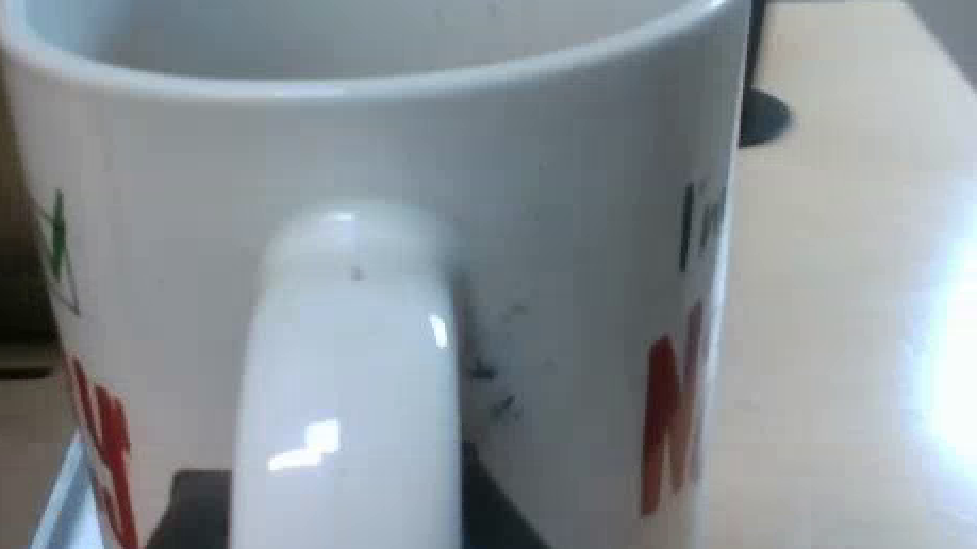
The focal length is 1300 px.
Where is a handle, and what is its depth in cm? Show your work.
Position in the image: (345, 530)
Opposite edges: (235, 476), (458, 476)
Span in the image = 458 - 235 = 223 px
True span: about 1.6 cm
Depth = focal length * true span / span in the image = 1300 * 1.6 / 223 = 9.3 cm
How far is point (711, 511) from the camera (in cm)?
33.0
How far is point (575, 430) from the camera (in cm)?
14.5
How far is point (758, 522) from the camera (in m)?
0.33
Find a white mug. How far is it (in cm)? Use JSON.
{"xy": [377, 143], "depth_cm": 12.2}
